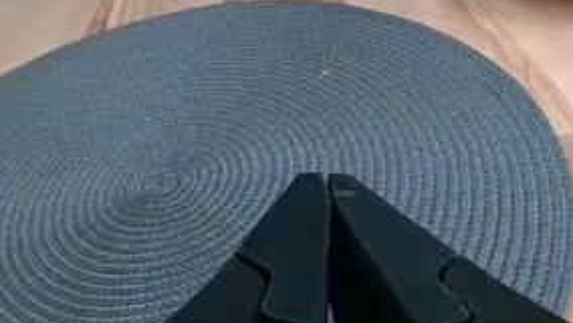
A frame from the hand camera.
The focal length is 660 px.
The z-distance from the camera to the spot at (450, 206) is 28.8cm.
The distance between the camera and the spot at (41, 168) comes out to 35.7cm.
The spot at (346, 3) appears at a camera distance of 44.8cm.
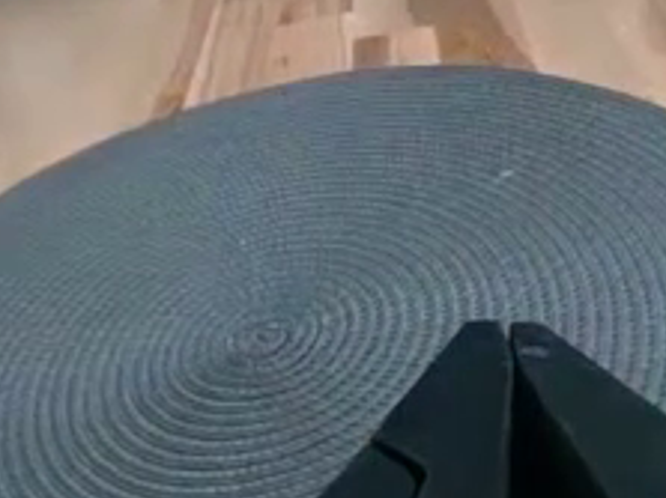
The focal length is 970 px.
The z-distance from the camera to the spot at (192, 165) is 44.5cm.
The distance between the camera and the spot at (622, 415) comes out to 7.8cm.
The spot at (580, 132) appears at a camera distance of 39.1cm.
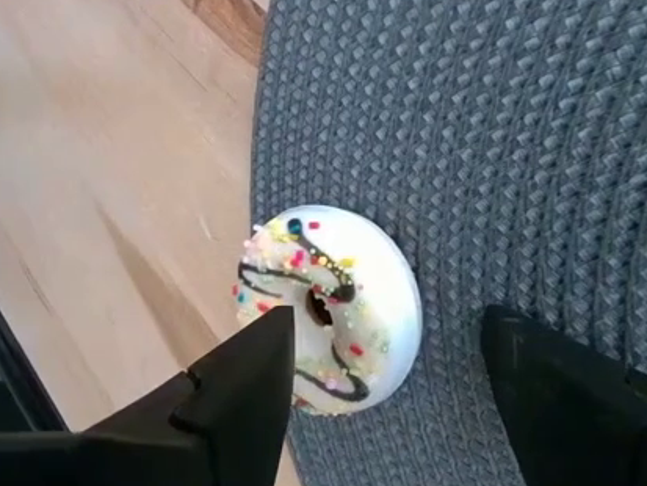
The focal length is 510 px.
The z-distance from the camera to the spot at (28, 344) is 25.6cm.
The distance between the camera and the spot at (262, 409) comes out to 7.7cm.
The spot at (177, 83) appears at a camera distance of 15.0cm.
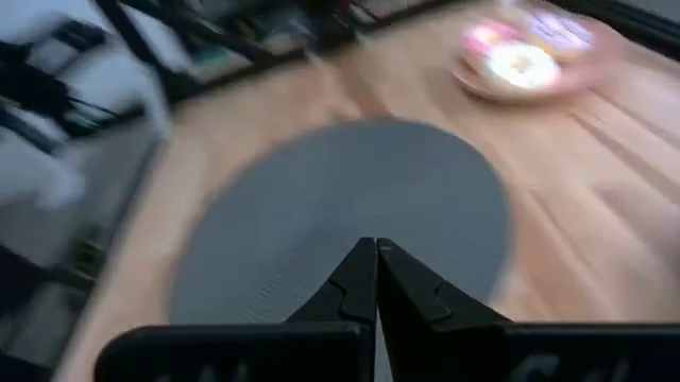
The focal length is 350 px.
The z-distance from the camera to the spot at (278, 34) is 81.0cm.
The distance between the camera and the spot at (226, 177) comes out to 50.5cm.
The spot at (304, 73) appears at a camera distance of 67.6cm.
